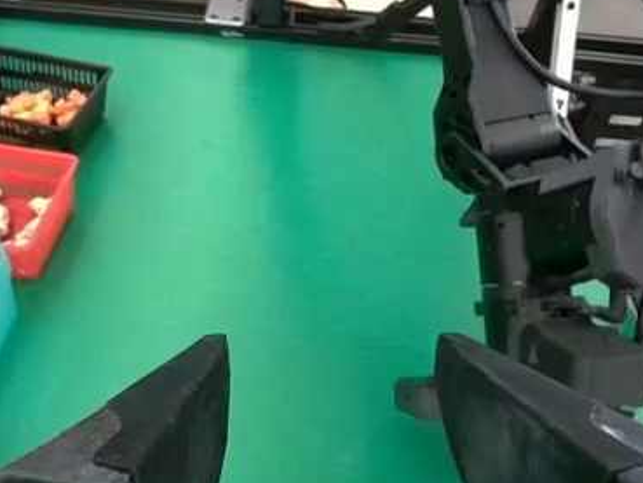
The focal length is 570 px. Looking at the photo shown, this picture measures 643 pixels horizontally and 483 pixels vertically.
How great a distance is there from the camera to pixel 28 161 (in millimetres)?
488

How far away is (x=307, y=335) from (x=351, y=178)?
8.08 inches

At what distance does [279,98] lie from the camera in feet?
2.254

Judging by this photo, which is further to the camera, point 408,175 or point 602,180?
point 408,175

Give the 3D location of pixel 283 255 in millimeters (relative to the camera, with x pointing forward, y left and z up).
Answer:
(525, 37, -13)

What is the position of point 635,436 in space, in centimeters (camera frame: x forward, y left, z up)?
(6.8, -3.7, -2.3)

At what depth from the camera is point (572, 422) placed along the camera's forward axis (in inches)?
2.80

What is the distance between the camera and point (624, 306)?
0.332m

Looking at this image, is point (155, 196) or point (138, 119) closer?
point (155, 196)

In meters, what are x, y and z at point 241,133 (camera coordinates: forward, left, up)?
(0.633, 0.091, 0.120)

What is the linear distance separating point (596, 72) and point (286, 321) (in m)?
0.618

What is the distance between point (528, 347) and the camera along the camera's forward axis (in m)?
0.347

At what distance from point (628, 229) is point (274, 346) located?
10.45 inches

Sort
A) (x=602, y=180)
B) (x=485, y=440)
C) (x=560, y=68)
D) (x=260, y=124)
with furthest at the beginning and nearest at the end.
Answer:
(x=560, y=68) → (x=260, y=124) → (x=602, y=180) → (x=485, y=440)

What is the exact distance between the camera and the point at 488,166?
366mm

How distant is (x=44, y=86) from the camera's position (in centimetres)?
60.6

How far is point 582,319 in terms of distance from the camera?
357 mm

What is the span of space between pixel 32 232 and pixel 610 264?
437 millimetres

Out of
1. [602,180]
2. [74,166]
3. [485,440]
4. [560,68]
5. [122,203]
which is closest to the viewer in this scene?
[485,440]

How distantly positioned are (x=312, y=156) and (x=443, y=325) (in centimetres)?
23.8

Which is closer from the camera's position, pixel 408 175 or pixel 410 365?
pixel 410 365

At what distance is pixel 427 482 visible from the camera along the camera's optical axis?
403 millimetres

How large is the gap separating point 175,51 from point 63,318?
414 mm
